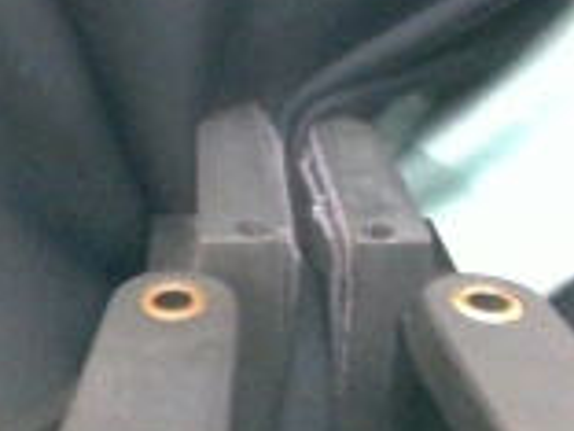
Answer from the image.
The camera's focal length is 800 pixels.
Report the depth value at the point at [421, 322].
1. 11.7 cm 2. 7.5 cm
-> 2
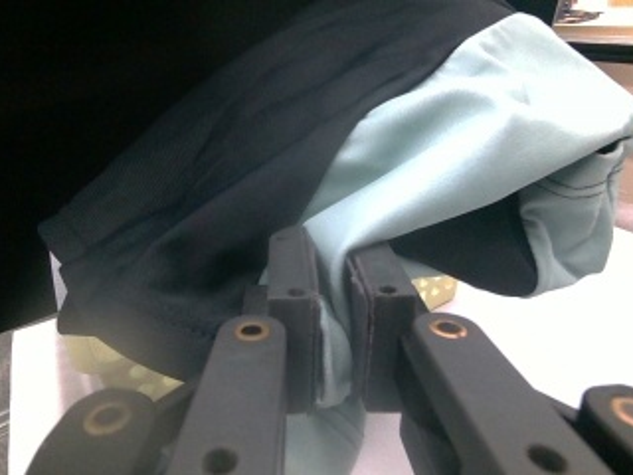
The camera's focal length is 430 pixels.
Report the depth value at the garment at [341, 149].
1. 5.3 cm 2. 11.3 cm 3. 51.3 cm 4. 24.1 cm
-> 2
